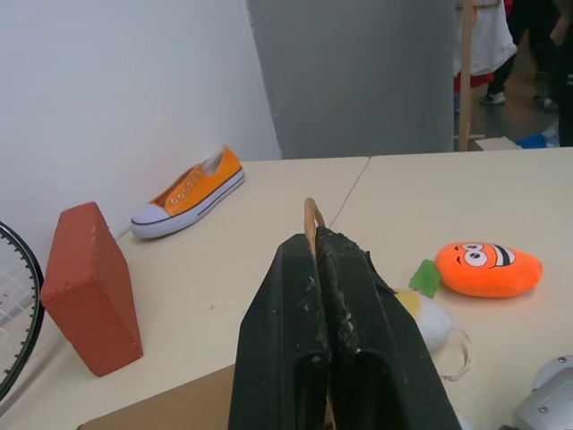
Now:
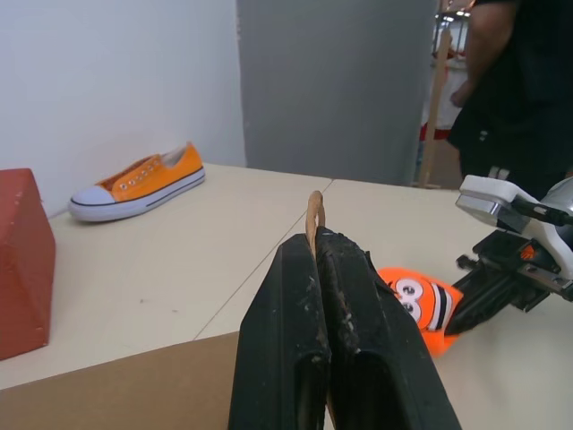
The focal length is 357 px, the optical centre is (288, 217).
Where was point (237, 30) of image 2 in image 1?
[250, 24]
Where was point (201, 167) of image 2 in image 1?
[240, 168]
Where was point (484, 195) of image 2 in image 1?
moved
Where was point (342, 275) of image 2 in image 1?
on the gripper
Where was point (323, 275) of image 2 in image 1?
on the gripper
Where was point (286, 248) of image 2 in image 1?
on the gripper
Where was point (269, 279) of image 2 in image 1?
on the gripper
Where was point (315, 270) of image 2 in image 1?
on the gripper
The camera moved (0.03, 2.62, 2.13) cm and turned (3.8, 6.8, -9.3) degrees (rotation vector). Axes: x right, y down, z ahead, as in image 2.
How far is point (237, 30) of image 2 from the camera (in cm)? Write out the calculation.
Same point in image 1: (250, 24)
Lens distortion: small
Without the rotation = (250, 24) rotated by (-3.8, -6.8, 9.3) degrees = (238, 44)
Parallax in y = 44 - 30 = 14 px
Pixels from centre = 44 - 217 = -173 px
Depth = (focal length * move down - pixels from centre * move ahead) / parallax = (357 * 2.62 - (-173) * 2.13) / 14 = (935.34 - (-368.49)) / 14 = 1303.83 / 14 = 93.1 cm
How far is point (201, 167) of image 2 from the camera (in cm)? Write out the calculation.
Same point in image 1: (240, 168)
Lens distortion: small
Without the rotation = (240, 168) rotated by (-3.8, -6.8, 9.3) degrees = (204, 180)
Parallax in y = 180 - 167 = 13 px
Pixels from centre = 180 - 217 = -37 px
Depth = (focal length * move down - pixels from centre * move ahead) / parallax = (357 * 2.62 - (-37) * 2.13) / 13 = (935.34 - (-78.81)) / 13 = 1014.15 / 13 = 78.0 cm
